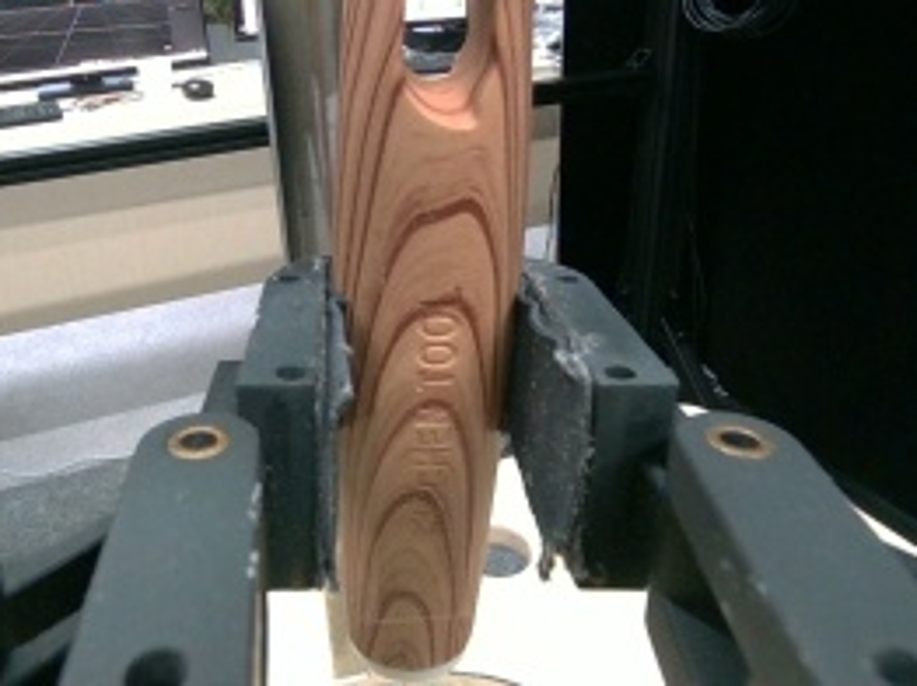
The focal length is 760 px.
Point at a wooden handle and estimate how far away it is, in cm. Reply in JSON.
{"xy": [435, 131], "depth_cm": 9.2}
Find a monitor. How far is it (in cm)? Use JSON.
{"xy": [54, 29], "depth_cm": 170.9}
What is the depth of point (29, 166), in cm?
105.2
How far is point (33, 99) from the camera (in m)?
1.696
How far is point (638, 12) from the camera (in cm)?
128.2
